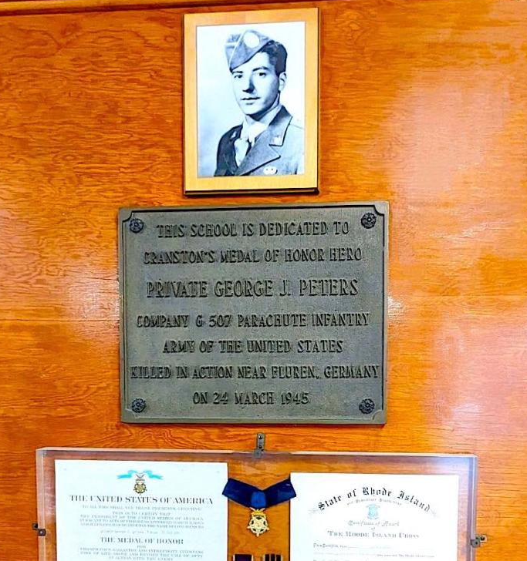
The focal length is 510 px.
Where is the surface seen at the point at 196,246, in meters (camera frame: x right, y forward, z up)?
(-0.16, 1.23, 0.08)

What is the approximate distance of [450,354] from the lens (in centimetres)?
117

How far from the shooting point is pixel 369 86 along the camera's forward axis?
3.94ft

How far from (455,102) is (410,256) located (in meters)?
0.36

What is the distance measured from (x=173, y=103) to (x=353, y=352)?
72cm

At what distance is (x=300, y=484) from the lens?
1.20m

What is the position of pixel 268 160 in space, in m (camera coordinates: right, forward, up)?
(0.01, 1.21, 0.28)

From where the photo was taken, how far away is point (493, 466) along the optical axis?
45.7 inches

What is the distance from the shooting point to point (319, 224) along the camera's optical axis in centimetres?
120

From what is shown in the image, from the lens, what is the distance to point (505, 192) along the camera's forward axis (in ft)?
3.83

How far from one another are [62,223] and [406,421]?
3.10ft

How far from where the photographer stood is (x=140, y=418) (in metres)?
1.22

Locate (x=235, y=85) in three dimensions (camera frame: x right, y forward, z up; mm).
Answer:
(-64, 1223, 449)

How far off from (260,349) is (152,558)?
0.58 m

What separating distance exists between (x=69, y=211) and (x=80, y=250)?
10cm

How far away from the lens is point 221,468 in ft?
3.99

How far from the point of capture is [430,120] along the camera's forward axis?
1.19 m

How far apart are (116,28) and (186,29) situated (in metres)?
0.17
